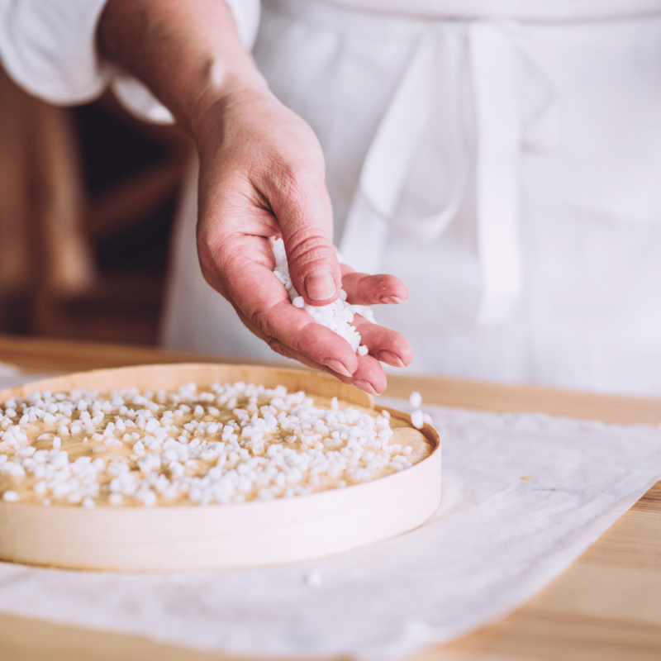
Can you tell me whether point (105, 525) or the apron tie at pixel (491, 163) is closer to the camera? Point (105, 525) is closer to the camera.
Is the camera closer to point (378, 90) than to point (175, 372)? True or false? False.
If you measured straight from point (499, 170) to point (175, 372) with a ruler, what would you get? About 25.4 cm, straight-line.
